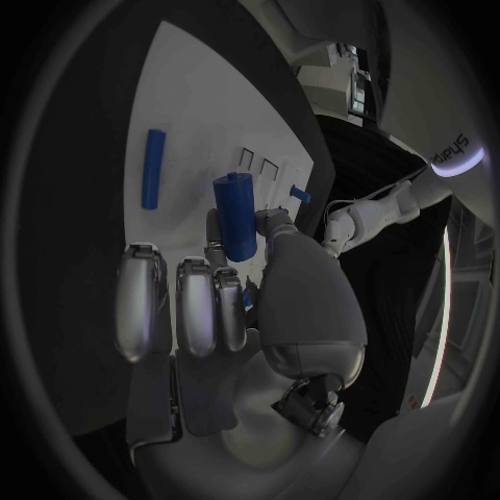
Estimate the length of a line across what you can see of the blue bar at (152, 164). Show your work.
Physical span ~ 5.1 cm
Opposite edges: (147, 210), (156, 129)
Span in pixels = sqrt((156 - 147)**2 + (210 - 129)**2) = 81 px
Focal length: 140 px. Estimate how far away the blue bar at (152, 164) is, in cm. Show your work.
Distance = focal length * physical span / span in pixels = 140 * 5.1 / 81 = 8.8 cm
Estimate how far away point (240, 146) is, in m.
0.151
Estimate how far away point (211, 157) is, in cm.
13.3
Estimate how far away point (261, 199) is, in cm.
19.7
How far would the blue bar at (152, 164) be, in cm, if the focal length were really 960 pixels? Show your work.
Distance = focal length * physical span / span in pixels = 960 * 5.1 / 81 = 60.4 cm
